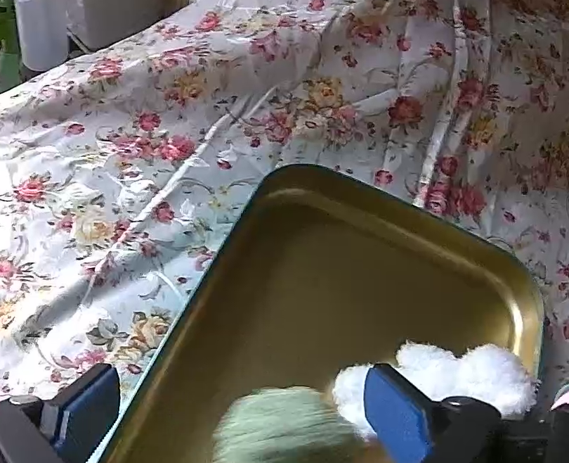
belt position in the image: not in view
